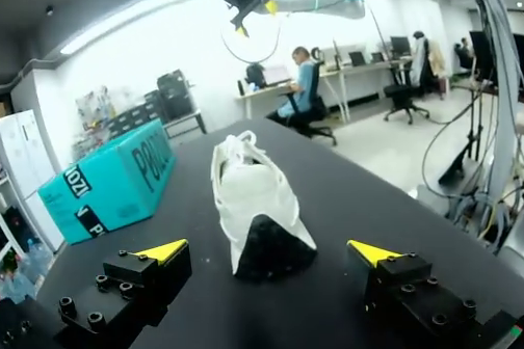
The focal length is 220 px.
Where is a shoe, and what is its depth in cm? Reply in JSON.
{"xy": [254, 207], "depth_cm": 18.0}
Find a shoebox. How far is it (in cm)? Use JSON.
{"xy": [114, 187], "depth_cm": 34.4}
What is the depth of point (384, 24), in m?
3.335
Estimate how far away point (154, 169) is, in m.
0.487
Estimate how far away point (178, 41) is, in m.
2.668
